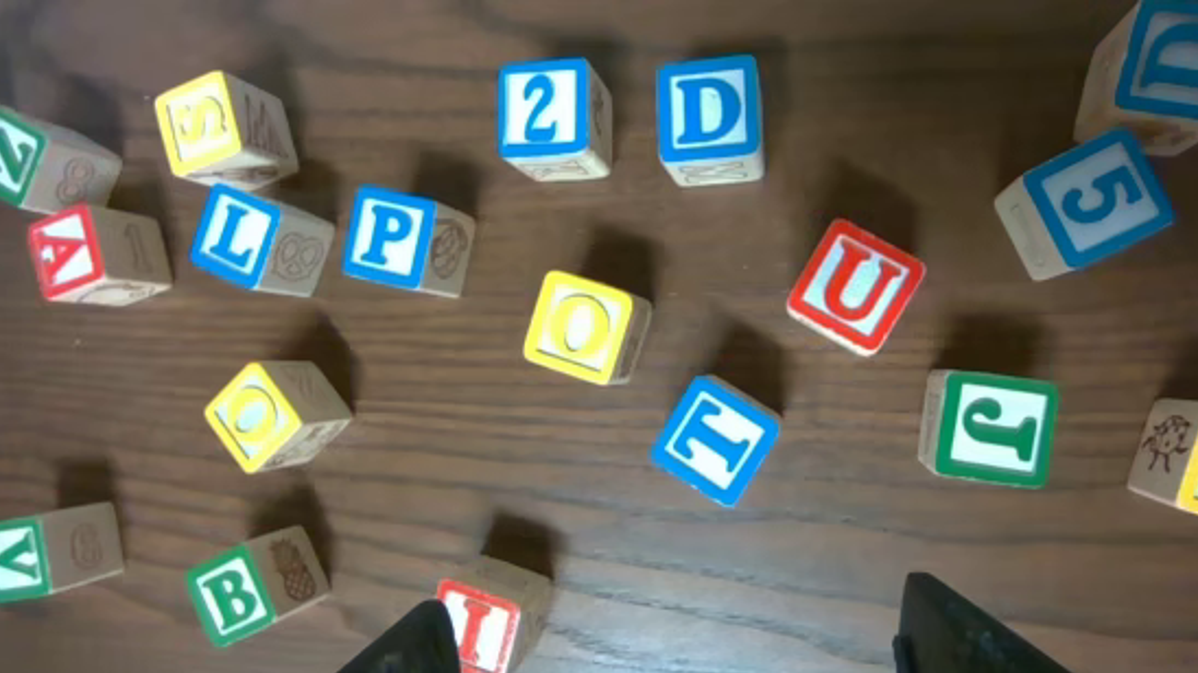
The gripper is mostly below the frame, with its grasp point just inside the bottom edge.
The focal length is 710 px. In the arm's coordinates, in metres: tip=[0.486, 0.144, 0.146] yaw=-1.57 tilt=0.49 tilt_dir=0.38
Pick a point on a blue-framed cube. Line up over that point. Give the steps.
Blue-framed cube: at (720, 433)
Spot straight below the gripper: (746, 503)
Offset right in the picture ≈ -0.005 m
Offset up in the picture ≈ 0.025 m
Picture right, in the arm's axes = (cos(yaw), sin(yaw)) = (cos(-1.57), sin(-1.57)) = (0.001, -1.000)
Picture up, in the arm's axes = (-sin(yaw), cos(yaw)) = (1.000, 0.001)
Move = offset right × picture right + offset up × picture up = -0.005 × (0.001, -1.000) + 0.025 × (1.000, 0.001) = (0.025, 0.005) m
Target = tip + move = (0.486, 0.144) + (0.025, 0.005) = (0.511, 0.149) m
Distance to move = √(0.025² + 0.005²) = 0.025 m
Lined up before the move (within 0.02 m)? 0.025 ≥ 0.02, so no
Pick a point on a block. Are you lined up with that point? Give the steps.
Block: at (862, 276)
Spot straight below the gripper: (746, 503)
Offset right in the picture ≈ 0.036 m
Offset up in the picture ≈ 0.071 m
Picture right, in the arm's axes = (cos(yaw), sin(yaw)) = (cos(-1.57), sin(-1.57)) = (0.001, -1.000)
Picture up, in the arm's axes = (-sin(yaw), cos(yaw)) = (1.000, 0.001)
Move = offset right × picture right + offset up × picture up = 0.036 × (0.001, -1.000) + 0.071 × (1.000, 0.001) = (0.071, -0.036) m
Target = tip + move = (0.486, 0.144) + (0.071, -0.036) = (0.557, 0.108) m
Distance to move = √(0.071² + (-0.036)²) = 0.080 m
Lined up (within 0.02 m)? 0.080 ≥ 0.02, so no
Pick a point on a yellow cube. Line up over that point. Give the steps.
Yellow cube: at (589, 326)
Spot straight below the gripper: (746, 503)
Offset right in the picture ≈ -0.046 m
Offset up in the picture ≈ 0.058 m
Picture right, in the arm's axes = (cos(yaw), sin(yaw)) = (cos(-1.57), sin(-1.57)) = (0.001, -1.000)
Picture up, in the arm's axes = (-sin(yaw), cos(yaw)) = (1.000, 0.001)
Move = offset right × picture right + offset up × picture up = -0.046 × (0.001, -1.000) + 0.058 × (1.000, 0.001) = (0.058, 0.046) m
Target = tip + move = (0.486, 0.144) + (0.058, 0.046) = (0.544, 0.190) m
Distance to move = √(0.058² + 0.046²) = 0.074 m
Lined up before the move (within 0.02 m)? 0.074 ≥ 0.02, so no
